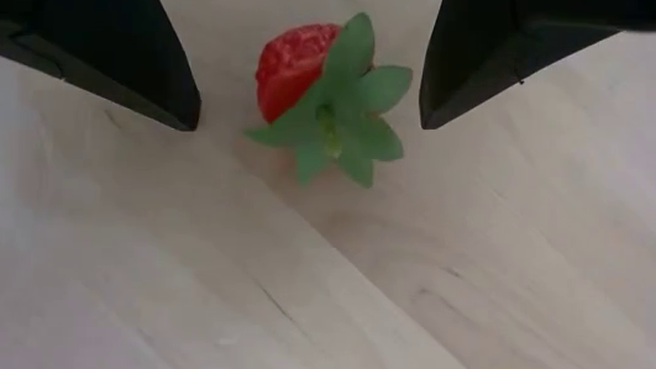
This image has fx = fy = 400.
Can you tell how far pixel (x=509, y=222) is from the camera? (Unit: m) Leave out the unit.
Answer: 0.119
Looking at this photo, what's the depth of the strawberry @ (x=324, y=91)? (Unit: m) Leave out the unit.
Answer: 0.089
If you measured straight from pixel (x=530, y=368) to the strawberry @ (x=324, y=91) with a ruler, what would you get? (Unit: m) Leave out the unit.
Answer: 0.095
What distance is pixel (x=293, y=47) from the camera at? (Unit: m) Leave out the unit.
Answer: 0.092
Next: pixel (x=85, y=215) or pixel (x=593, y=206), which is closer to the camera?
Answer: pixel (x=85, y=215)
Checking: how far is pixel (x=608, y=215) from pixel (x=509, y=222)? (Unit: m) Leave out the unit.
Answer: 0.037
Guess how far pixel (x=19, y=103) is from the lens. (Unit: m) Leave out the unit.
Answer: 0.105
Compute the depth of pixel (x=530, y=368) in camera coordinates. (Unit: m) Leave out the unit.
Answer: 0.109
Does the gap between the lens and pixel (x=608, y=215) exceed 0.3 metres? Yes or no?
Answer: No
